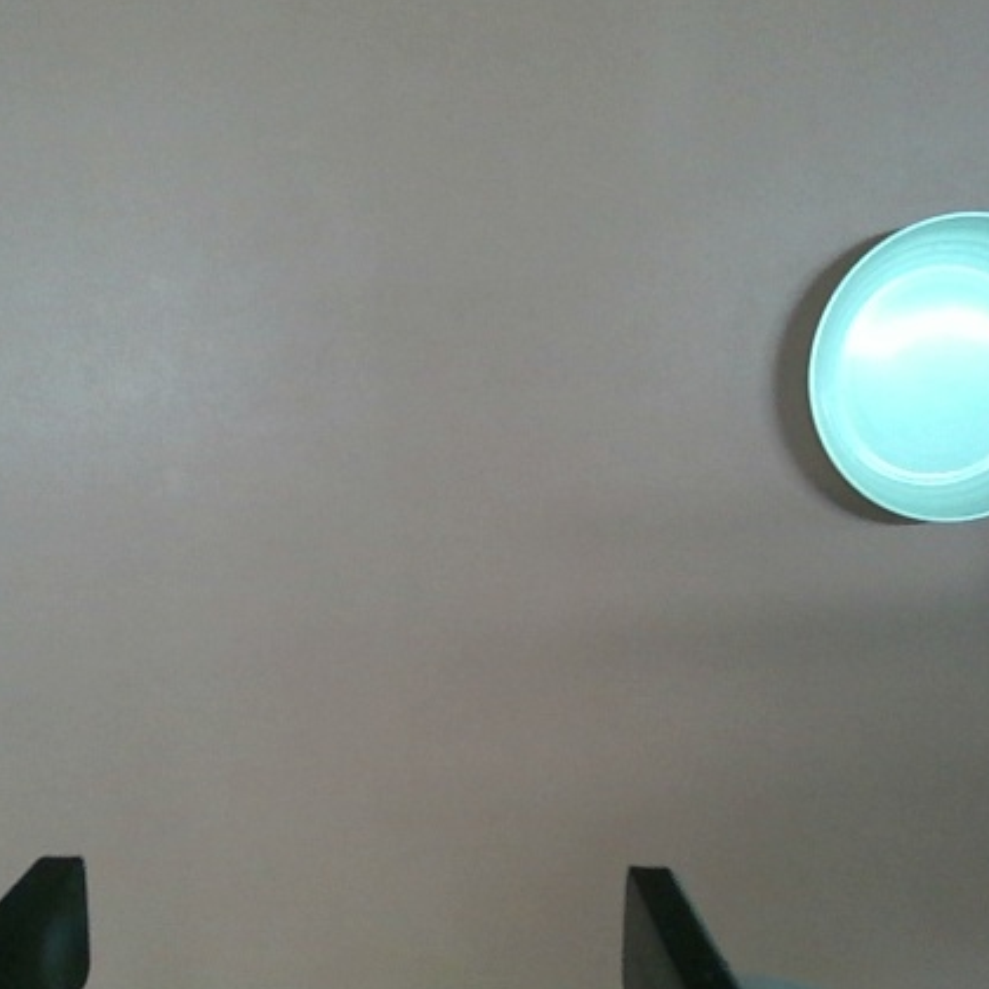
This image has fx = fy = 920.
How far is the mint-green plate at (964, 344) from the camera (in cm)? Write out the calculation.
Actual size: about 19.8 cm
Opposite edges: (960, 213), (960, 519)
Apparent size = 519 - 213 = 306 px
Depth = focal length * actual size / apparent size = 920 * 19.8 / 306 = 59.5 cm
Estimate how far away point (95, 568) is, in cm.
63.6
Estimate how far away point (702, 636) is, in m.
0.645
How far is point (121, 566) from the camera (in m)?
0.636
